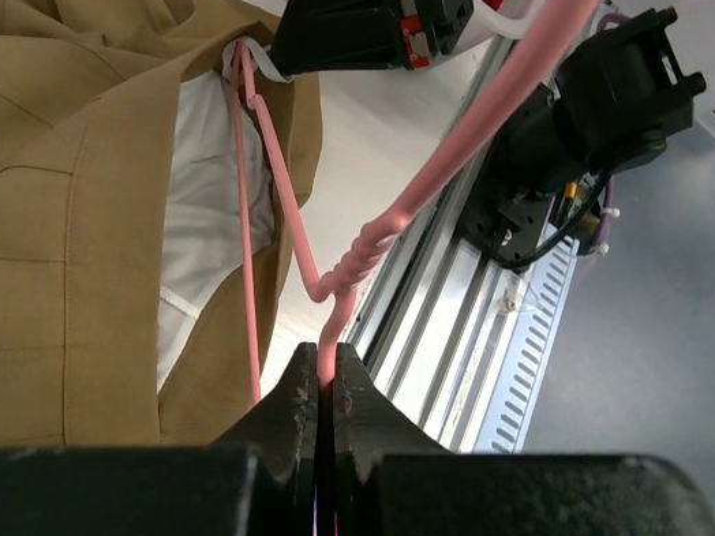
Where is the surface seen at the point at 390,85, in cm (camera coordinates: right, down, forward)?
(2.6, -15.0, 45.0)

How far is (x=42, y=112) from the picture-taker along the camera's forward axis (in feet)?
0.753

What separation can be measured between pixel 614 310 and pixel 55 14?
482 millimetres

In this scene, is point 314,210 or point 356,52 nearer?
point 356,52

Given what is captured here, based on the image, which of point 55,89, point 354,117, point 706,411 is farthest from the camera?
point 706,411

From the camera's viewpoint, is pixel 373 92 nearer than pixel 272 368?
No

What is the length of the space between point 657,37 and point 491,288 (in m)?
0.197

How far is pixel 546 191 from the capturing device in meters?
0.463

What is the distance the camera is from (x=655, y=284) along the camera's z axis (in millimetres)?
529

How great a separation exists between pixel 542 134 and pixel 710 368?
0.981 ft

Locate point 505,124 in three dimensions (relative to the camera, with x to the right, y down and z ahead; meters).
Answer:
(0.128, -0.125, 0.482)

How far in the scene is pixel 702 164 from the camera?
63.8 cm

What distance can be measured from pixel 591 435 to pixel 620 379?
6.5 cm

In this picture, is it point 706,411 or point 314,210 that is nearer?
point 314,210

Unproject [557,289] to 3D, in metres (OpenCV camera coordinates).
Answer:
(0.168, 0.018, 0.464)

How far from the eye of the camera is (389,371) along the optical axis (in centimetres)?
36.4

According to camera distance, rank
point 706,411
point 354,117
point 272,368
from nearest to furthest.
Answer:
point 272,368 < point 354,117 < point 706,411

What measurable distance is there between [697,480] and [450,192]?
33.5cm

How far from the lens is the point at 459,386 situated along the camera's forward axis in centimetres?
38.7

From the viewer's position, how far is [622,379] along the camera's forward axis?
1.535 ft

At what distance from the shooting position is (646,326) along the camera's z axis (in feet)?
1.651

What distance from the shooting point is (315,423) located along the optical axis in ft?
0.304

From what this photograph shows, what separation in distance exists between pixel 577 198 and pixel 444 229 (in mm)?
171
